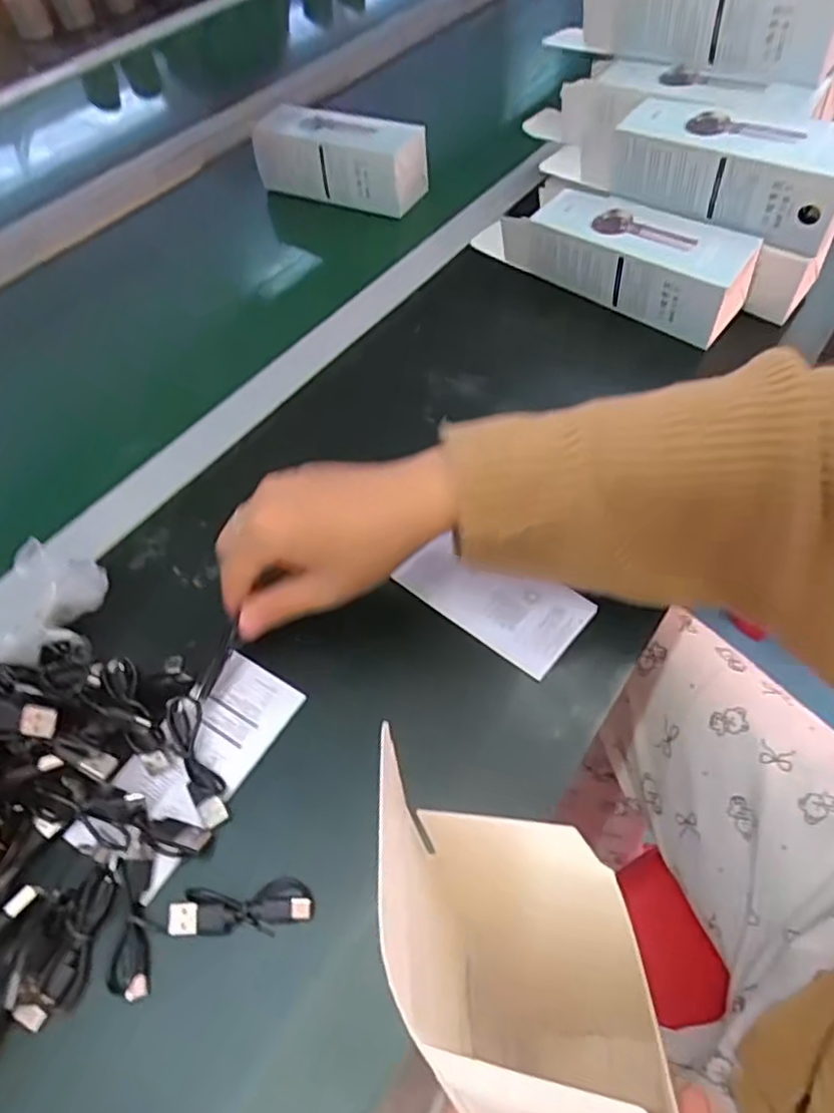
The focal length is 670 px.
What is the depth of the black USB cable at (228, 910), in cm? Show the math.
Endpoints: (166, 919), (315, 901)
Real span ≈ 6.7 cm
Apparent span = √((315 - 166)² + (919 - 901)²) = 150 px
Distance = focal length × real span / apparent span = 670 × 6.7 / 150 = 29.9 cm
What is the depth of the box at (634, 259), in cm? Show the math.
Endpoints: (502, 217), (739, 311)
Real span ≈ 20.4 cm
Apparent span = √((739 - 502)² + (311 - 217)²) = 255 px
Distance = focal length × real span / apparent span = 670 × 20.4 / 255 = 53.6 cm
